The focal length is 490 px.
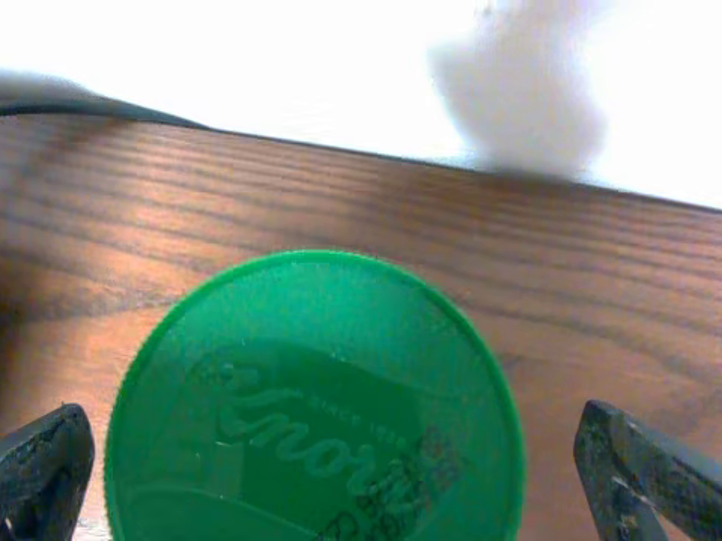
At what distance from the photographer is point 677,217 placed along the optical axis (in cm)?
18.8

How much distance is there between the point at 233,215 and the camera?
0.174 meters

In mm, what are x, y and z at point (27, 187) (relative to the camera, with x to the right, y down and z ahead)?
(-123, -31, 170)

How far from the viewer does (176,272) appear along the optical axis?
0.166 m

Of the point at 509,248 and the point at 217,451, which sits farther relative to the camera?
the point at 509,248

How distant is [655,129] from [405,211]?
0.081m

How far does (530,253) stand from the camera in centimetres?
17.9

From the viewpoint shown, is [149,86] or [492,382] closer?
[492,382]

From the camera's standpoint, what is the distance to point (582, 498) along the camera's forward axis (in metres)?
0.159

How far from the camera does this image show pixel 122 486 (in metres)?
0.071

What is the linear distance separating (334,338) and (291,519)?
0.090ft

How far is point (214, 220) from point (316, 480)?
12.1 cm

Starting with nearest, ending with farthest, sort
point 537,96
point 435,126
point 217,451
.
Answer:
point 217,451 < point 537,96 < point 435,126

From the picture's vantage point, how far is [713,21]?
11.5 centimetres

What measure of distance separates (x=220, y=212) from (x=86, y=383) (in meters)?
0.073

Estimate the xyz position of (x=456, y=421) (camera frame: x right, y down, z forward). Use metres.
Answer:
(0.015, 0.023, 0.077)

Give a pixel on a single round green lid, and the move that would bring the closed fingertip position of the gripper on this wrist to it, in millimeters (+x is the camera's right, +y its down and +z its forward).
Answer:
[316,382], offset (0, -17, -18)

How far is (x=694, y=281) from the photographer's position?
7.14 inches
